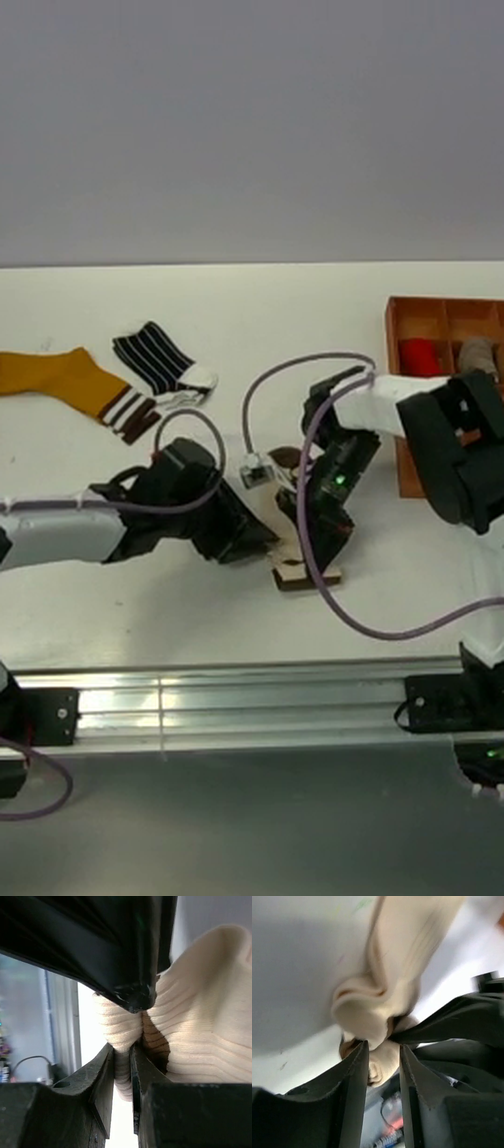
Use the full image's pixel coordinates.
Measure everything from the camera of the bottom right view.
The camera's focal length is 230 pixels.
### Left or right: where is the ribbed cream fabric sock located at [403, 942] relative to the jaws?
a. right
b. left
a

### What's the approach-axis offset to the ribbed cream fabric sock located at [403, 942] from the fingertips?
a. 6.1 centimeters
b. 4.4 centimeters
a

